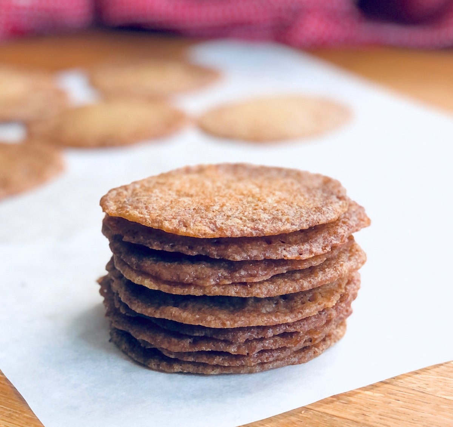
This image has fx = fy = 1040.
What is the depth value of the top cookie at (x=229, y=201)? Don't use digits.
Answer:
eleven inches
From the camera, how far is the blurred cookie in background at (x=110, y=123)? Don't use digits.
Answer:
nineteen inches
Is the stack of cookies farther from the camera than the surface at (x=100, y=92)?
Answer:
no
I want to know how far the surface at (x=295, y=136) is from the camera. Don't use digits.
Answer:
nineteen inches
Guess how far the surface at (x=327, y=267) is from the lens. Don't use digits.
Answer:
eleven inches
